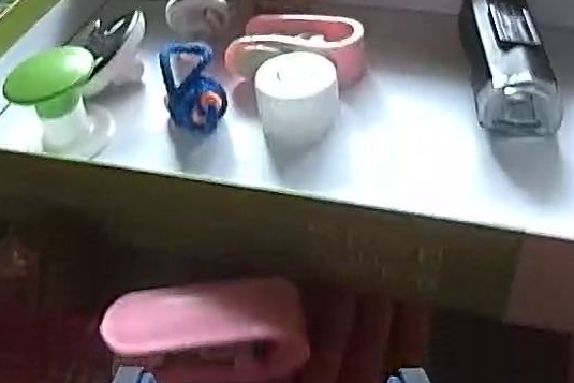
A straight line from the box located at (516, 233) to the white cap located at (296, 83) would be 10 cm long.
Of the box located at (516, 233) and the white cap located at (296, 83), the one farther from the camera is the white cap.
